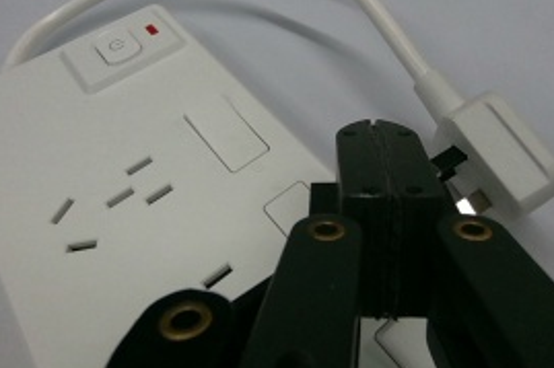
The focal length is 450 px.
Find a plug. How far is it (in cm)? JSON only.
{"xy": [509, 171], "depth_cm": 11.9}
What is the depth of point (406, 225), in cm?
7.7
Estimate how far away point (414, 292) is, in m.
0.079
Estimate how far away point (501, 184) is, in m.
0.118
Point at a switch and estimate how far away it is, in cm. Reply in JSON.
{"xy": [118, 48], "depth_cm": 16.0}
